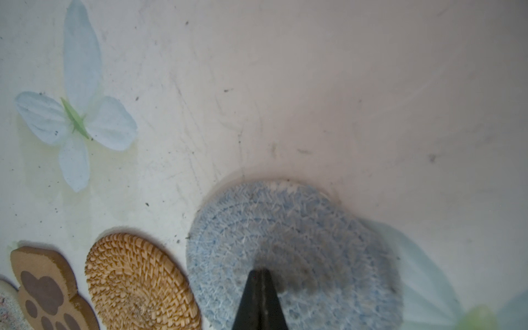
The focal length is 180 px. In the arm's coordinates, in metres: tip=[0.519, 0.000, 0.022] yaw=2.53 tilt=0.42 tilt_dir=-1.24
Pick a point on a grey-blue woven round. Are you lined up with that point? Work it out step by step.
Grey-blue woven round: at (285, 228)
Going straight down, the gripper lands at: (261, 268)
Gap right in the image ≈ 0.013 m
Gap up in the image ≈ 0.027 m
Image right, in the arm's axes = (cos(yaw), sin(yaw)) = (cos(2.53), sin(2.53)) = (-0.819, 0.574)
Image up, in the arm's axes = (-sin(yaw), cos(yaw)) = (-0.574, -0.819)
Move = gap right * image right + gap up * image up = 0.013 * (-0.819, 0.574) + 0.027 * (-0.574, -0.819) = (-0.026, -0.015) m
Target = tip + move = (0.519, 0.000) + (-0.026, -0.015) = (0.493, -0.015) m
Distance to move = sqrt((-0.026)^2 + (-0.015)^2) = 0.030 m
Lined up (within 0.02 m)? 0.030 >= 0.02, so no
